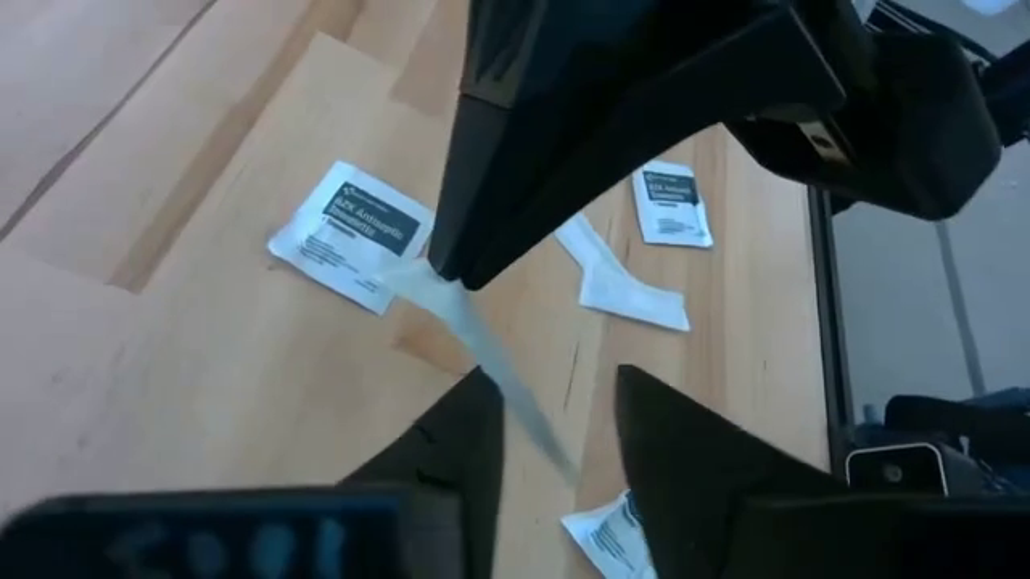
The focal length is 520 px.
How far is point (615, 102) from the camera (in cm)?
9.5
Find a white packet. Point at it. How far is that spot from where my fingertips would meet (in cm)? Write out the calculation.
Where the fingertips would meet: pixel (568, 385), depth ≈ 11.0 cm
White packet: pixel (359, 225), depth ≈ 22.1 cm
Forward = object depth - fingertip depth = 22.1 - 11.0 = 11.1 cm
Right of the fingertips ≈ -7.8 cm
Down from the fingertips ≈ -4.8 cm
Total distance = √(forward² + right² + down²) = √(11.1² + (-7.8)² + (-4.8)²) = 14.4 cm
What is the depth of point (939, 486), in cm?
21.9
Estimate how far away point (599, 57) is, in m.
0.09
